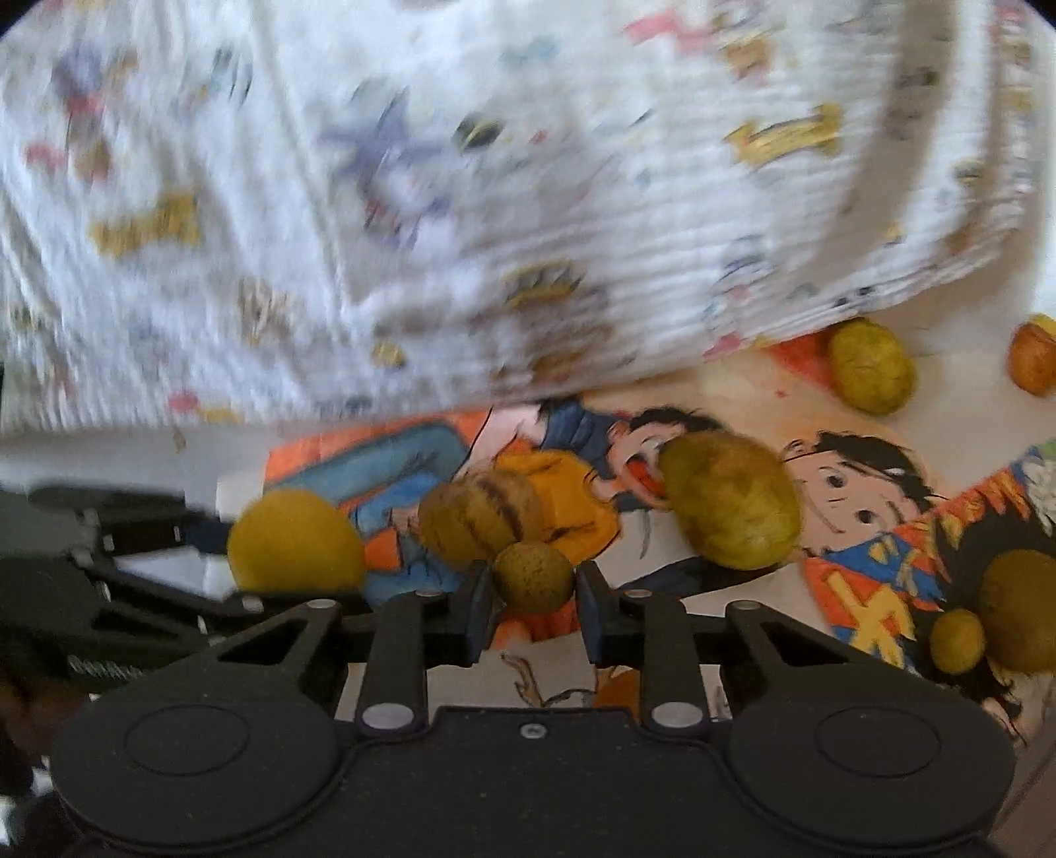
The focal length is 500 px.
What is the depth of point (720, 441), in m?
0.189
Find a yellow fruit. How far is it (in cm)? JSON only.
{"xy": [293, 542], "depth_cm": 16.8}
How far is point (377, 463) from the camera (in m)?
0.259
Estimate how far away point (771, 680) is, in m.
0.061
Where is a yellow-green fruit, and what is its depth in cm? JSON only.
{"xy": [871, 373], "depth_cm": 24.8}
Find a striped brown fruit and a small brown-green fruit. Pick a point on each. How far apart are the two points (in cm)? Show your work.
Striped brown fruit: pixel (482, 521), depth ~ 18.0 cm
Small brown-green fruit: pixel (532, 577), depth ~ 12.6 cm
Offset in the image plane ~ 2.0 cm
Depth offset = 18.0 - 12.6 = 5.4 cm
Straight-line distance = sqrt(offset in the image plane**2 + depth offset**2) = sqrt(2.0**2 + 5.4**2) = 5.8 cm
